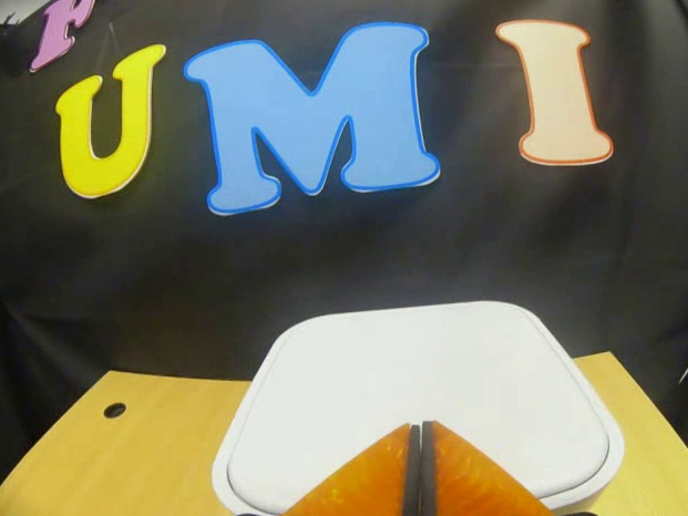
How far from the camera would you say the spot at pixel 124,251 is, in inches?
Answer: 22.3 in
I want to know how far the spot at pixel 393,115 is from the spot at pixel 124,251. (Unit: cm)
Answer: 53.0 cm
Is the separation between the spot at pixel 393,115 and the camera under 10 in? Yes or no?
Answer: no
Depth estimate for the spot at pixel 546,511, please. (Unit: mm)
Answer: 62 mm
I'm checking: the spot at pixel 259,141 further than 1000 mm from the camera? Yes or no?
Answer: no
